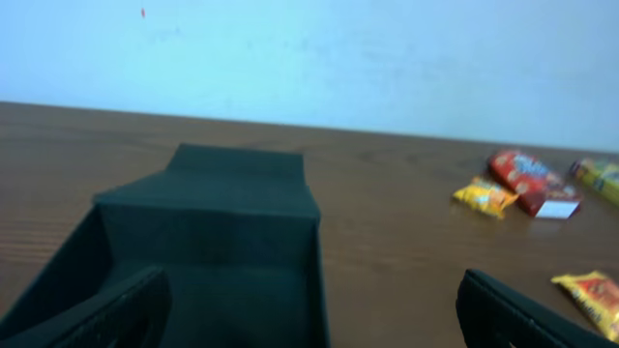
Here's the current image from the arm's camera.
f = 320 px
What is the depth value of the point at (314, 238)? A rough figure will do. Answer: Somewhere near 295 millimetres.
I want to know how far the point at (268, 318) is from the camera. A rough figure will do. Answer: 287 millimetres.
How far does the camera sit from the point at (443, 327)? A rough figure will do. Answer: Approximately 304 millimetres.
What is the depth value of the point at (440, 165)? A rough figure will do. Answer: Estimated at 568 millimetres.
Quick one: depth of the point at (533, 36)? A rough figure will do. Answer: It's roughly 599 millimetres from the lens.
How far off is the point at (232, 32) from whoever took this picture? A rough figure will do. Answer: About 552 millimetres from the camera.
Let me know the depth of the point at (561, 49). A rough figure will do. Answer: Its depth is about 618 millimetres.
